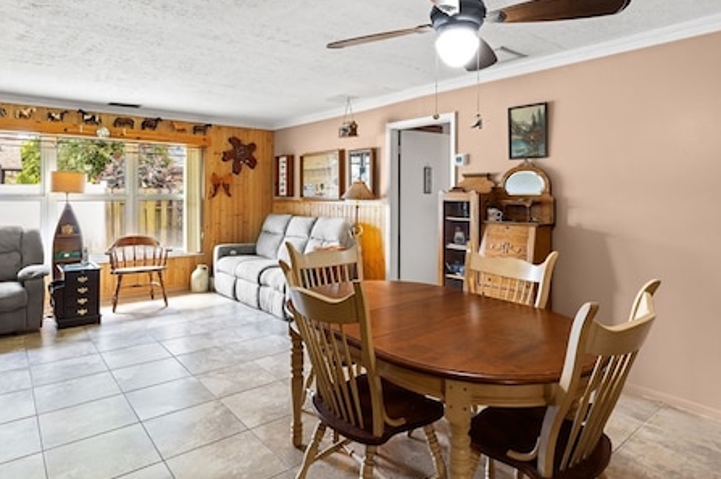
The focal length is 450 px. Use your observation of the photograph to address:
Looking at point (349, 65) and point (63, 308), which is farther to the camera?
point (63, 308)

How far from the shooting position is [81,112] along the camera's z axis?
17.0ft

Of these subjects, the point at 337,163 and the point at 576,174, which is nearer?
the point at 576,174

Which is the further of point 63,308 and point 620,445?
point 63,308

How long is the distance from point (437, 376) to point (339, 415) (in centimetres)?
53

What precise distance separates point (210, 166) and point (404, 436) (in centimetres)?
477

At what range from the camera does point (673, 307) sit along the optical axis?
9.49 ft

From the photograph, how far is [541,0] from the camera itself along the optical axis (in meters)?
1.71

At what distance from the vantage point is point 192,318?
485 centimetres

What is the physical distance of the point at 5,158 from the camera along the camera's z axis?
490 centimetres

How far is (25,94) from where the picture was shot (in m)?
4.71

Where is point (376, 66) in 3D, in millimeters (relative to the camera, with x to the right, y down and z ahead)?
(136, -1455, 3694)

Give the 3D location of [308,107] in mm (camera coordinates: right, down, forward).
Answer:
(-627, -1621, 5400)

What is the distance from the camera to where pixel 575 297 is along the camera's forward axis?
3325 mm

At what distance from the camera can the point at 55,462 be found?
7.59ft

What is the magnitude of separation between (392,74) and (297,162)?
8.55 feet

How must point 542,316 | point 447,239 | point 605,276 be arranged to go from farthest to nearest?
point 447,239, point 605,276, point 542,316

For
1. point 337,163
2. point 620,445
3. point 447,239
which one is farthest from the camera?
point 337,163

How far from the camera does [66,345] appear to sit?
399 cm

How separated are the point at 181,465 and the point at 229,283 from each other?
3.55m

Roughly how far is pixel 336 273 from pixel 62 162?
4.14 m

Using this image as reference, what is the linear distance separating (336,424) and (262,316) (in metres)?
3.29

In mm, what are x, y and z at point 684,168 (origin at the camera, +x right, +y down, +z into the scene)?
(2000, -444, 2753)
